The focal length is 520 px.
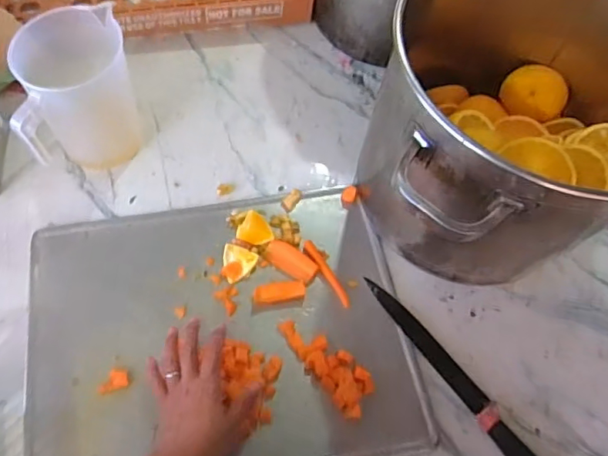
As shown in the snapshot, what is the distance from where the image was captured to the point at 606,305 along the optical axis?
27.83 inches

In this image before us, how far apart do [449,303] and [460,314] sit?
0.056ft

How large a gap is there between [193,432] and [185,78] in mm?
521

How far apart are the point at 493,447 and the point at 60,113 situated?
632mm

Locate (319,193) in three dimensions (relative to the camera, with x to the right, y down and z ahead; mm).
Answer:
(17, -50, 726)

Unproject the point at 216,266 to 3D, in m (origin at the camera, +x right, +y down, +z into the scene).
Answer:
(-0.116, 0.048, 0.674)

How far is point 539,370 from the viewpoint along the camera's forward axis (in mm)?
673

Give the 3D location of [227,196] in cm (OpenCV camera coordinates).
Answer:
(-10.9, -4.6, 71.7)

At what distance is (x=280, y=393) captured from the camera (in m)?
0.626

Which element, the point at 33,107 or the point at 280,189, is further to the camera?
the point at 280,189

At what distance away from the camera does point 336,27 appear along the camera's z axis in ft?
2.658

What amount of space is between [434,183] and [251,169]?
0.974 feet

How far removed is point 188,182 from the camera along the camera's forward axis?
0.721 metres

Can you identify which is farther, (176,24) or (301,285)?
(176,24)

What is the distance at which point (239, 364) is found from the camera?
24.21 inches

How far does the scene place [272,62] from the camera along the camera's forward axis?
819mm

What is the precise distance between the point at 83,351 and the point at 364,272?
0.358 metres

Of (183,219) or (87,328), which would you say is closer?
(87,328)

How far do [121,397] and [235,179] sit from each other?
312 mm

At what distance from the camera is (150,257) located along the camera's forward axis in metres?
0.667

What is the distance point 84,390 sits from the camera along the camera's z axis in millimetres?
598

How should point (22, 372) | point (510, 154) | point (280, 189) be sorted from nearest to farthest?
point (510, 154), point (22, 372), point (280, 189)

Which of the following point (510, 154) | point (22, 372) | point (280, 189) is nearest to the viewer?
point (510, 154)
